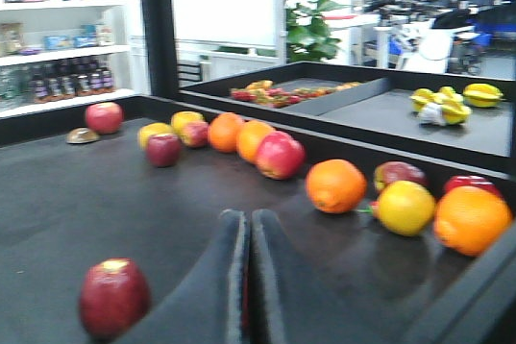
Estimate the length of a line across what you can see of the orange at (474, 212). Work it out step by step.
True span ≈ 9.6 cm
Edge pixels: (443, 244), (493, 194)
Span in the image = √((493 - 443)² + (244 - 194)²) = 71 px
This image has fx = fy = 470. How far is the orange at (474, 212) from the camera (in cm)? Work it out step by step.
Depth = focal length × true span / span in the image = 470 × 9.6 / 71 = 63.5 cm
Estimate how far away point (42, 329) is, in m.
0.54
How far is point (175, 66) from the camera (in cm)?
146.7
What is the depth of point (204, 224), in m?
0.78
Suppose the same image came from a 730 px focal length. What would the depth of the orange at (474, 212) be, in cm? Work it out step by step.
Depth = focal length × true span / span in the image = 730 × 9.6 / 71 = 98.7 cm
